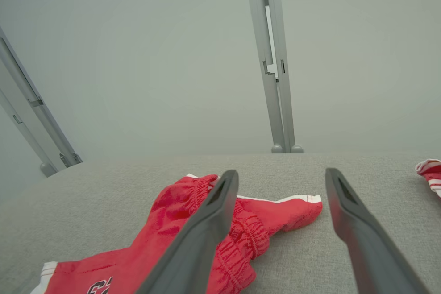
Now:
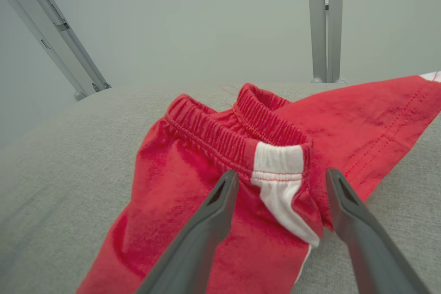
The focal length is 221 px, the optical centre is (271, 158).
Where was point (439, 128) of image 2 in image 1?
[357, 190]
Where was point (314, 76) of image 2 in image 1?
[274, 142]
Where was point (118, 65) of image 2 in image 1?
[89, 137]
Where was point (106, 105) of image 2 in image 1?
[80, 181]
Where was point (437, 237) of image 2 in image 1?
[351, 275]
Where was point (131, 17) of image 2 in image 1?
[108, 96]
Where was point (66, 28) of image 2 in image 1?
[40, 104]
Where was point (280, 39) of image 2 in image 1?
[243, 114]
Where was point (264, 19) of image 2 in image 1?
[229, 100]
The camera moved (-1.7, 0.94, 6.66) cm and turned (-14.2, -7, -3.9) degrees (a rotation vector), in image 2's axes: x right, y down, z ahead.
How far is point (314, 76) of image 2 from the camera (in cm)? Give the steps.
Match in image 1: (274, 142)
Lens distortion: small
Corrected for the turn = (274, 142) rotated by (14.2, 7, 3.9) degrees = (305, 85)
Disparity in x = 305 − 314 = -9 px, too small to triangulate
Depth by eye ≈ 63.7 cm
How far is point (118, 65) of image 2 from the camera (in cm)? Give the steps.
Match in image 1: (89, 137)
Lens distortion: too large to triangulate
Depth by eye ≈ 90.9 cm
